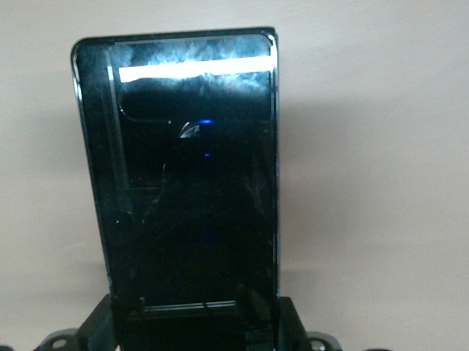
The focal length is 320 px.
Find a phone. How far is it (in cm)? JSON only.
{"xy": [179, 106], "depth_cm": 10.9}
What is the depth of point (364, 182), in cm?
15.9
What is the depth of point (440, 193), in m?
0.159
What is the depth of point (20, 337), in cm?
19.4
